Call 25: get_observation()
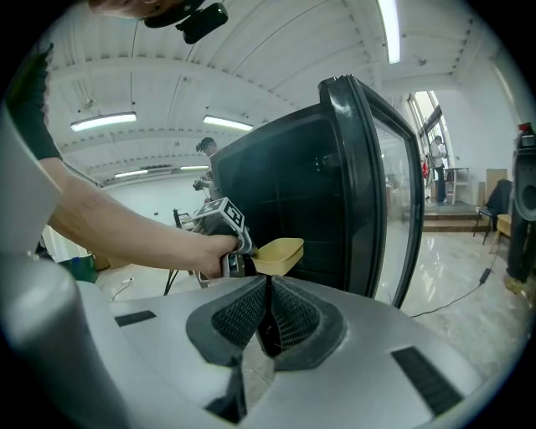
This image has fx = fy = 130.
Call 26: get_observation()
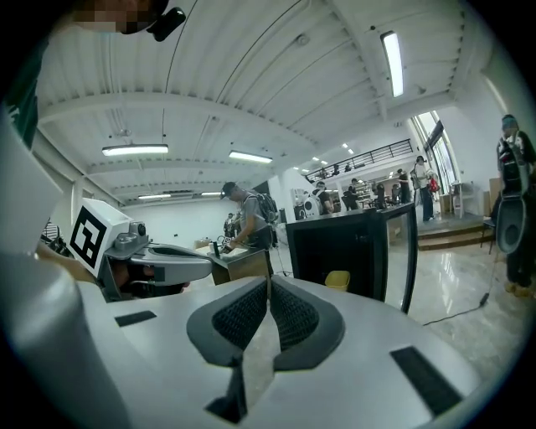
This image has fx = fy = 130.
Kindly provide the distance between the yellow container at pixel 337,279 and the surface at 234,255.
Approx. 1.06 m.
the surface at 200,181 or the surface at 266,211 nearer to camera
The surface at 266,211.
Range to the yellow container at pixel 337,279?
Approx. 0.62 m.
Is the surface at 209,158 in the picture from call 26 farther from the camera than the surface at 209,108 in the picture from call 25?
Yes.
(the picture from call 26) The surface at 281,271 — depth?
Approx. 2.42 m.
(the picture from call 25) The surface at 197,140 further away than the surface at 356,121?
Yes.
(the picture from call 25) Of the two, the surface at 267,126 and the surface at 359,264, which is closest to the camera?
The surface at 359,264.
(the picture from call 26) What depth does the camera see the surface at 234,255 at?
Approx. 1.35 m.
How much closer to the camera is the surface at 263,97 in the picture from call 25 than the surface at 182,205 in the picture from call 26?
2.86 m.
